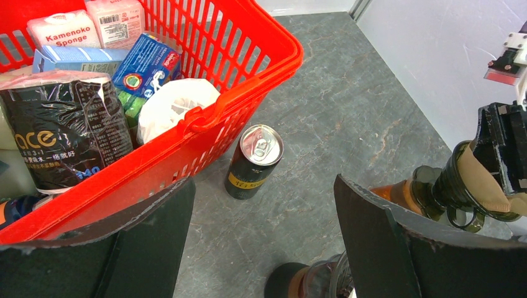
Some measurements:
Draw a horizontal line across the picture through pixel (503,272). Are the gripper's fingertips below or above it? above
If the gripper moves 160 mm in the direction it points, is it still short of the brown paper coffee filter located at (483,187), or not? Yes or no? no
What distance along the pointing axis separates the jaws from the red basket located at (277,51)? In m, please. approx. 0.186 m
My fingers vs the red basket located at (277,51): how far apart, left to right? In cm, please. 1.3 cm to the right
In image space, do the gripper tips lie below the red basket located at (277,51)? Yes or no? yes
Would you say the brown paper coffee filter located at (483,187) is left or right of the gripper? right
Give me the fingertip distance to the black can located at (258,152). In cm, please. approx. 17.0 cm
